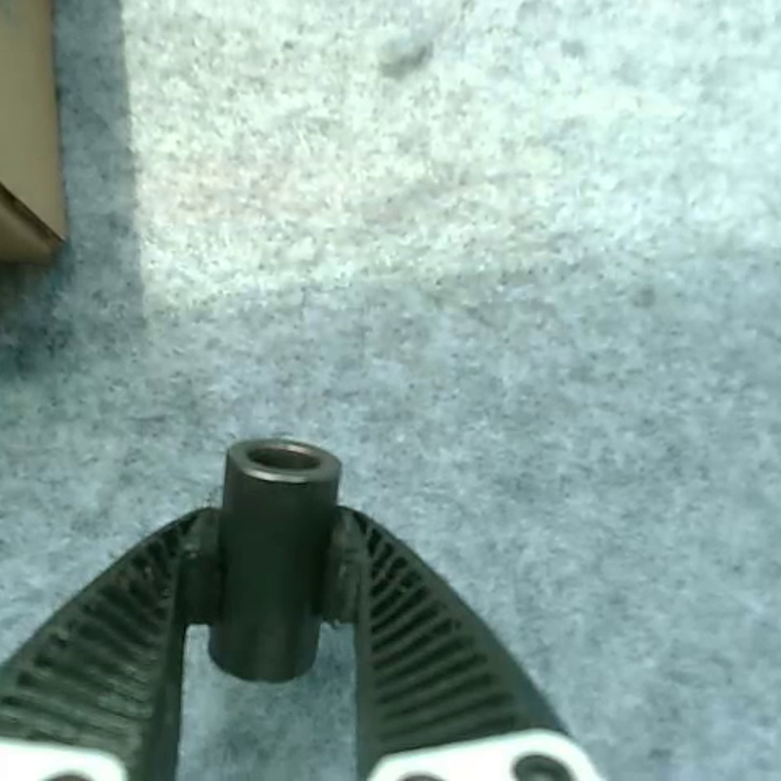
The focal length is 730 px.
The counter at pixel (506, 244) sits 15 centimeters from the camera.
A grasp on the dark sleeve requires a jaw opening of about 2 centimeters.
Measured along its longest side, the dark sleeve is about 4 centimeters.
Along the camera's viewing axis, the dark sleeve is 11 centimeters out.
